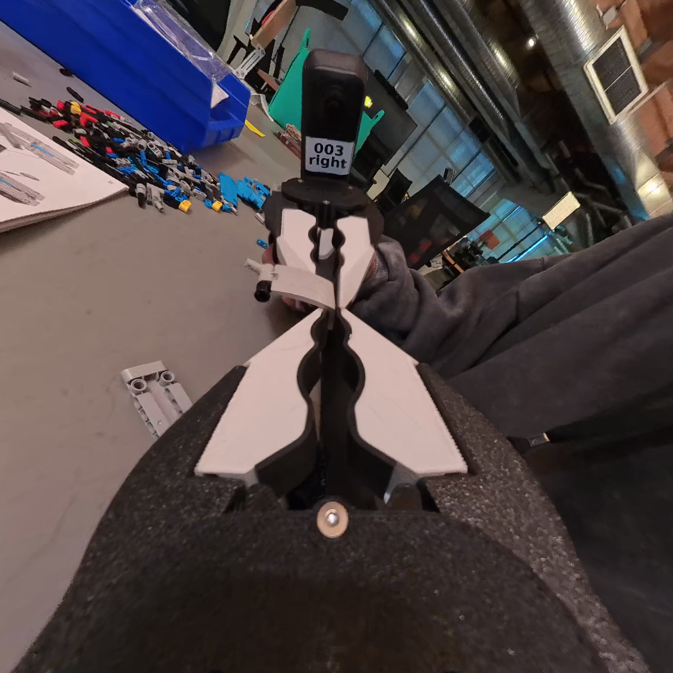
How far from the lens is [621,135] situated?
2.950 meters

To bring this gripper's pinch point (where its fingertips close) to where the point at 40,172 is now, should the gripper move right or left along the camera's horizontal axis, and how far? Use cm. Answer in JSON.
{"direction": "left", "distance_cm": 22.2}

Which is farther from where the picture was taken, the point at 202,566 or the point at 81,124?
the point at 81,124

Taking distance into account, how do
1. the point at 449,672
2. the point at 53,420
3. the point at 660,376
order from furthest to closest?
the point at 660,376 > the point at 53,420 > the point at 449,672

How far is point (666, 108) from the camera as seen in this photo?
306.5 centimetres

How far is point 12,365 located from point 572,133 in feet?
19.664

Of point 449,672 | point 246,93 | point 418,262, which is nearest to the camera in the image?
point 449,672

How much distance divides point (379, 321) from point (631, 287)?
0.241 metres

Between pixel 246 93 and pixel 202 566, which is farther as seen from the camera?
pixel 246 93

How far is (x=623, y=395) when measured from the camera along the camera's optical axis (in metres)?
0.222

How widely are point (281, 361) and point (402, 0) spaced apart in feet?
22.070

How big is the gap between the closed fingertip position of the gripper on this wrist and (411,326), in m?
0.257

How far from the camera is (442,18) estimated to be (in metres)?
4.073

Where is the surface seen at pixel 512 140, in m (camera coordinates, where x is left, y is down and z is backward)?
(-3.073, -3.415, -4.925)

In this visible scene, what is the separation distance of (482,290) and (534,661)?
424 millimetres

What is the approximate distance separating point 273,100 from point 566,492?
1.525 metres

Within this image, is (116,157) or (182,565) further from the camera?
(116,157)

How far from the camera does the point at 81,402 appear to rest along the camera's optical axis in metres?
0.142

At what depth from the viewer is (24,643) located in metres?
0.091

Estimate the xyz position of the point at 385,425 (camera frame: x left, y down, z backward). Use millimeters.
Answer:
(-13, 23, -74)

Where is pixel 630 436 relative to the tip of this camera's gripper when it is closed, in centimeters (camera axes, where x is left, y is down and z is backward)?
(-22.0, 8.9, -5.9)

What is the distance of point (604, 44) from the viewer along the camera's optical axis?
8.289ft

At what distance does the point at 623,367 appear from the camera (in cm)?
22.7

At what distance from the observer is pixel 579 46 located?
8.412 ft

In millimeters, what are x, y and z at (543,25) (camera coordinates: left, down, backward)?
(-1950, -2927, -2660)

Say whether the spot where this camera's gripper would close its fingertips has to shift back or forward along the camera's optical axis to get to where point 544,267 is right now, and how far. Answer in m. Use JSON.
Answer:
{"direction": "forward", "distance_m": 0.209}

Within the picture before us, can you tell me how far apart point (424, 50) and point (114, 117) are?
262.54 inches
